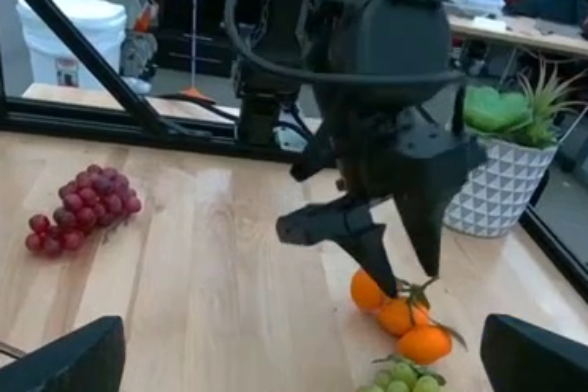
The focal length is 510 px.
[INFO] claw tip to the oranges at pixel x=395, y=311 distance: 37.2 centimetres
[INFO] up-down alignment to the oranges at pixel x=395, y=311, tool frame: down by 16.0 centimetres
